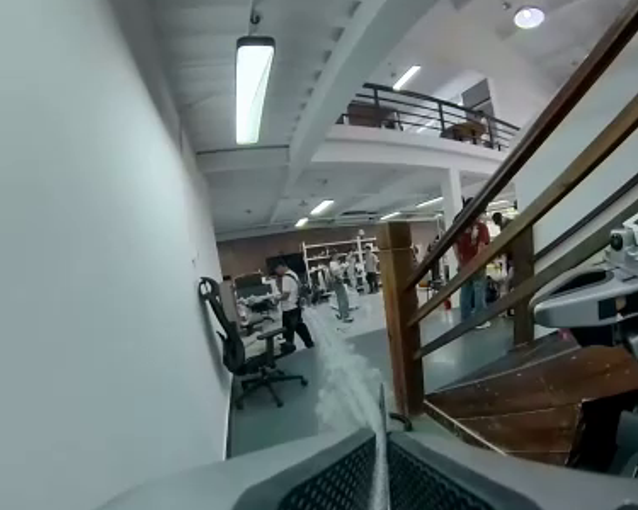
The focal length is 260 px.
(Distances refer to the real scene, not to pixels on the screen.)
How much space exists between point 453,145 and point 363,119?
1538mm

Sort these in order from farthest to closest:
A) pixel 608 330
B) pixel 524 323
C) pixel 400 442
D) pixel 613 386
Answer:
1. pixel 524 323
2. pixel 613 386
3. pixel 608 330
4. pixel 400 442

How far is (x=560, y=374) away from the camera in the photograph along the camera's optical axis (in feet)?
1.896

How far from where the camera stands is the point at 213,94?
6.525 ft

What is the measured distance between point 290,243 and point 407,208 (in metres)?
2.661

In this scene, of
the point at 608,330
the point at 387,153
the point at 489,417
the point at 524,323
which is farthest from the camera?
the point at 387,153

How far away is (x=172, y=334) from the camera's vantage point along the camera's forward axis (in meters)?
1.209

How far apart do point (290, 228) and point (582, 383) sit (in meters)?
5.669

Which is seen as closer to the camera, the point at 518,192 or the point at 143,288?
the point at 143,288

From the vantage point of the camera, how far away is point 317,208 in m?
5.174

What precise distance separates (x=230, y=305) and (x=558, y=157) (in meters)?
3.303

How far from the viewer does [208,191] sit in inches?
168.16

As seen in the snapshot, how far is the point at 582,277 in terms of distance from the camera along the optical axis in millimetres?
171

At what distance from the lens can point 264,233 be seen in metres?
5.824

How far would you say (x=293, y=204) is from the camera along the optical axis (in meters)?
5.176

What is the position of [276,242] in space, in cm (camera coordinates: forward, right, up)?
(587.4, -94.3, 29.0)

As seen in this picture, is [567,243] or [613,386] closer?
[613,386]

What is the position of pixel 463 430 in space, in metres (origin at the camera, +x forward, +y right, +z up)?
(1.048, 0.777, -0.970)

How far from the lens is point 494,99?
4.432 m

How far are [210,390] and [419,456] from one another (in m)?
1.866

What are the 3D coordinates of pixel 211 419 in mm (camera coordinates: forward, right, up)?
(1349, -698, -949)

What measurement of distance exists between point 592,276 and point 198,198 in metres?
3.306

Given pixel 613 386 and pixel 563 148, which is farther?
pixel 563 148
